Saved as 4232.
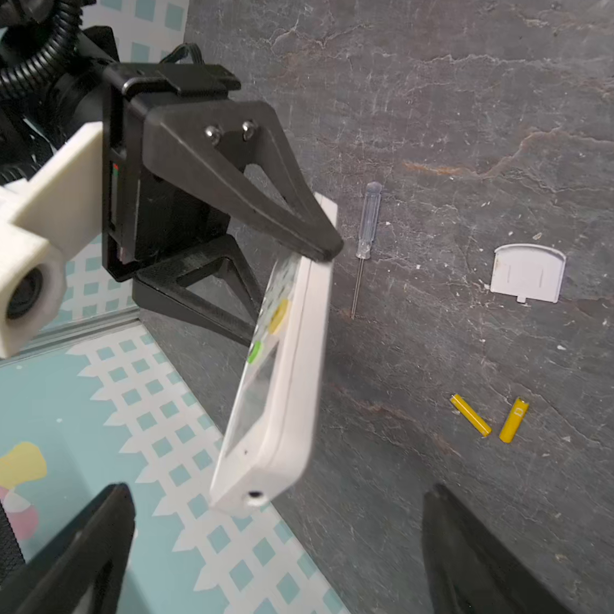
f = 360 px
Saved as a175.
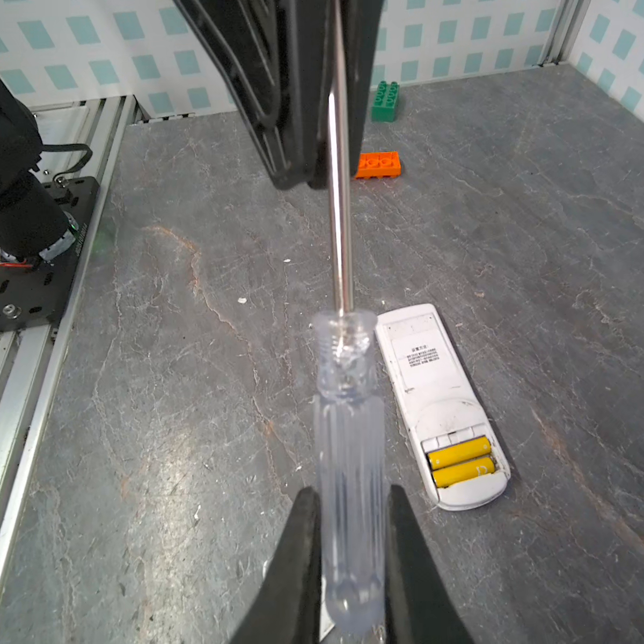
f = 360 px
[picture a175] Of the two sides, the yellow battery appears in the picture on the right.
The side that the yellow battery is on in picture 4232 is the right.
